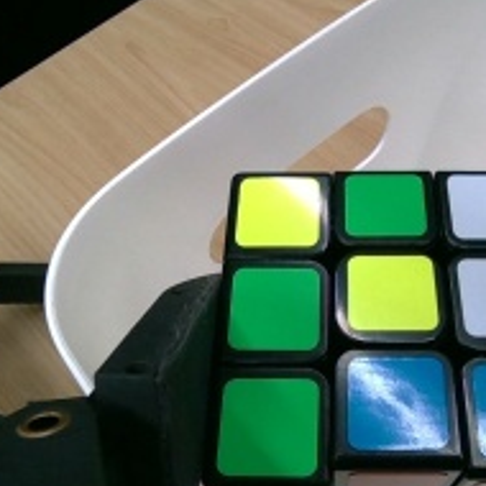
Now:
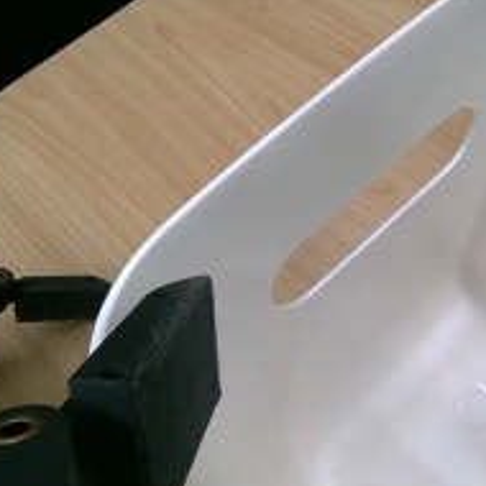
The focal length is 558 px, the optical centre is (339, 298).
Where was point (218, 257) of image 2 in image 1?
[146, 223]
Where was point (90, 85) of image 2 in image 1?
[64, 97]
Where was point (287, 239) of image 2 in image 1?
[208, 213]
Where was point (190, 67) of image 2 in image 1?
[156, 81]
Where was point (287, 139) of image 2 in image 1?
[200, 129]
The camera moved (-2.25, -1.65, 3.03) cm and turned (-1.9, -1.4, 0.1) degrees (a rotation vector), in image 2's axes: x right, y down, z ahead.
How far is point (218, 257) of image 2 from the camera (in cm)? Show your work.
In image 1: (146, 223)
Lens distortion: small
Corrected for the turn = (146, 223) rotated by (1.9, 1.4, -0.1) degrees = (160, 205)
Parallax in x = 160 − 218 = -58 px
Pixels from centre = 160 − 339 = -179 px
Depth = (focal length × move right − pixels from centre × move ahead) / parallax = (558 × (-2.25) − (-179) × 3.03) / (-58) = (-1255.5 − (-542.37)) / (-58) = -713.13 / (-58) = 12.3 cm
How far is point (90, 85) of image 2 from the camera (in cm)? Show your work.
In image 1: (64, 97)
Lens distortion: small
Corrected for the turn = (64, 97) rotated by (1.9, 1.4, -0.1) degrees = (77, 79)
Parallax in x = 77 − 90 = -13 px
Pixels from centre = 77 − 339 = -262 px
Depth = (focal length × move right − pixels from centre × move ahead) / parallax = (558 × (-2.25) − (-262) × 3.03) / (-13) = (-1255.5 − (-793.86)) / (-13) = -461.64 / (-13) = 35.5 cm
